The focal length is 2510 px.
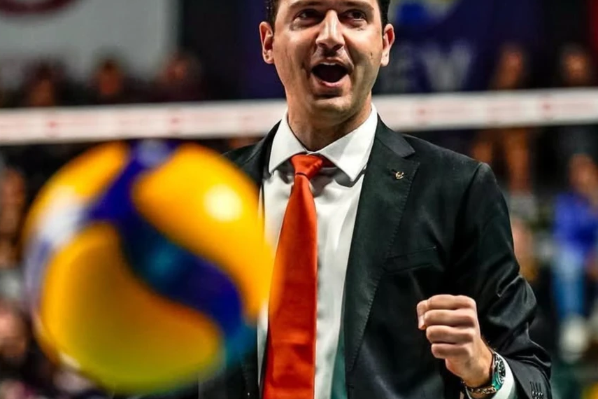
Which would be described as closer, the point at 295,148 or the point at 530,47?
the point at 295,148

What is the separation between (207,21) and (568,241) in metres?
7.01

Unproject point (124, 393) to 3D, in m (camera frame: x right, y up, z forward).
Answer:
(-0.29, -0.33, 4.21)

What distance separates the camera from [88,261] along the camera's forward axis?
372 cm

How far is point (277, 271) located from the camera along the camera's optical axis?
3.93 meters

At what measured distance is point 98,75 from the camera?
16040 mm

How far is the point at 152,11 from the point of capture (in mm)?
17538

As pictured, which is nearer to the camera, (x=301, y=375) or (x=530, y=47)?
(x=301, y=375)

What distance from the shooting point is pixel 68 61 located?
17658 mm

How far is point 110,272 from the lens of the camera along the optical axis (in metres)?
3.69

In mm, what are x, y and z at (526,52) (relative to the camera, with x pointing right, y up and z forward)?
(1488, 959, 16451)

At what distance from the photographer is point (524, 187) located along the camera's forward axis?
1139 centimetres

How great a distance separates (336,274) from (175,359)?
1.22 feet

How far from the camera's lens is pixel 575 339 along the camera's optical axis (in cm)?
1096

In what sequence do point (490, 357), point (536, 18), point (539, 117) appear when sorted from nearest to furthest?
point (490, 357) < point (539, 117) < point (536, 18)

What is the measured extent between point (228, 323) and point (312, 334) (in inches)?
7.3

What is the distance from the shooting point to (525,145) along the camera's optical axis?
38.5 feet

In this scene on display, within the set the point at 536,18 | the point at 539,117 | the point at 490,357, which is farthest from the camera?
the point at 536,18

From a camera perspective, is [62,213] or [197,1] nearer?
[62,213]

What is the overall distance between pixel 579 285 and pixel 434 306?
7783 mm

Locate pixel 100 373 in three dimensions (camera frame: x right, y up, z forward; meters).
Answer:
(-0.30, -0.26, 3.75)

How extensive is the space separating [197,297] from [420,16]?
13204mm

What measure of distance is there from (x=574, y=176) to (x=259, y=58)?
5.62 metres
